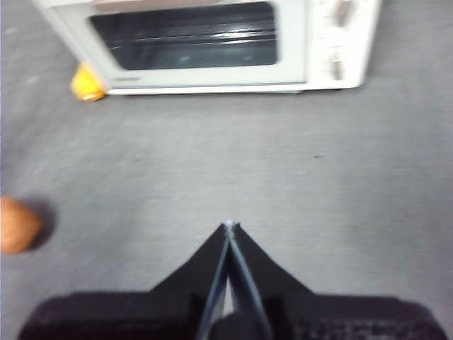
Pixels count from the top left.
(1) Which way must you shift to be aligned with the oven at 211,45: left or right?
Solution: left
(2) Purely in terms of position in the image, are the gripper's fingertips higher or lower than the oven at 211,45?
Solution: lower
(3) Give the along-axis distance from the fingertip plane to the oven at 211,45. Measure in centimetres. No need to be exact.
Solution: 30
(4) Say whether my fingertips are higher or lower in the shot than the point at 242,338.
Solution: higher
